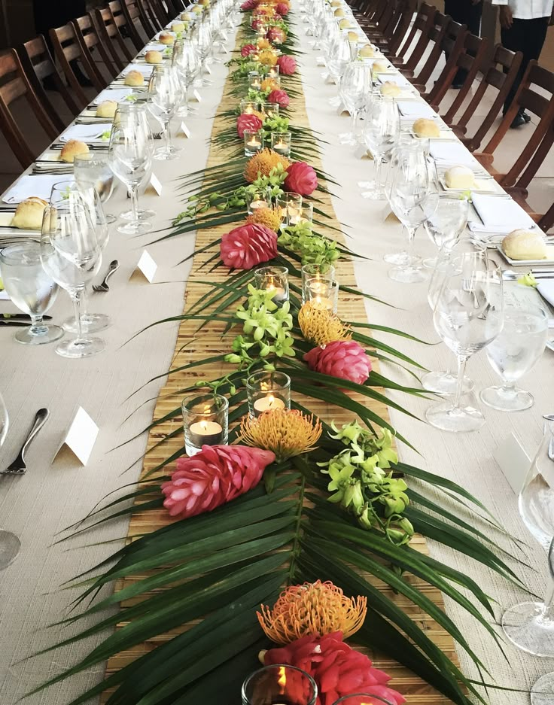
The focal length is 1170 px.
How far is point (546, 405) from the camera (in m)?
1.481
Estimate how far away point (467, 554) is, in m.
1.177
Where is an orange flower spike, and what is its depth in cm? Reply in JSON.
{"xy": [312, 612], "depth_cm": 101.4}
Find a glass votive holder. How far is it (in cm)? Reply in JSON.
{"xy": [205, 421], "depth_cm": 128.1}
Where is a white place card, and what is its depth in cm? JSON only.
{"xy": [80, 436], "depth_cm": 135.2}
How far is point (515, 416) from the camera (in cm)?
145.7
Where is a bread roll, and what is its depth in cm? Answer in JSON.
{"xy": [525, 245], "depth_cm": 180.8}
